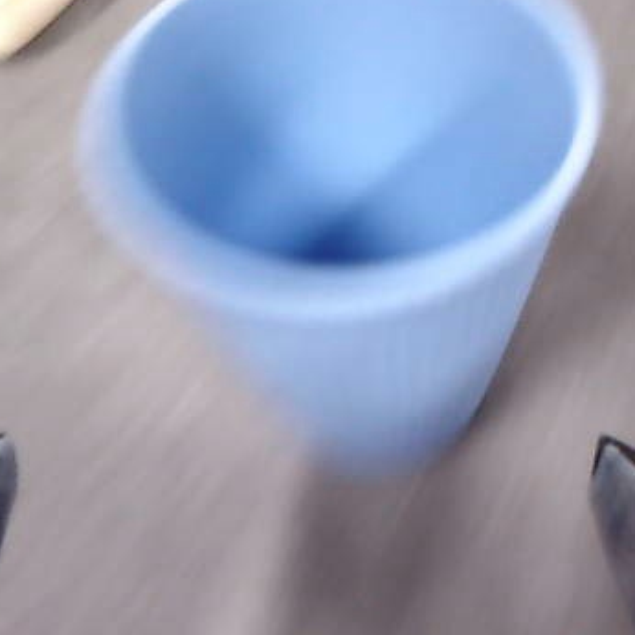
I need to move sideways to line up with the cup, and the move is 0.007 m to the right.
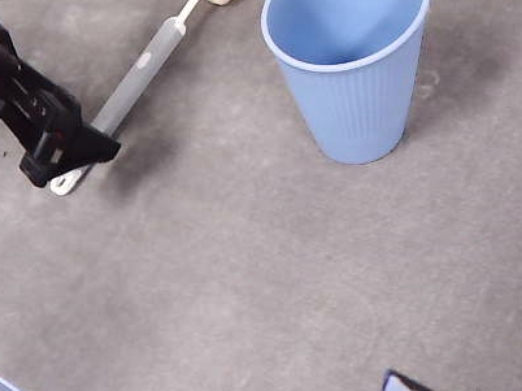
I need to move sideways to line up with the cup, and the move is 0.090 m to the right.
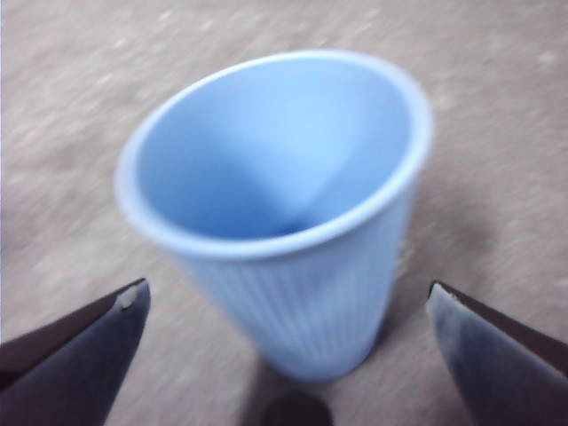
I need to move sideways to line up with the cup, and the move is 0.007 m to the left.
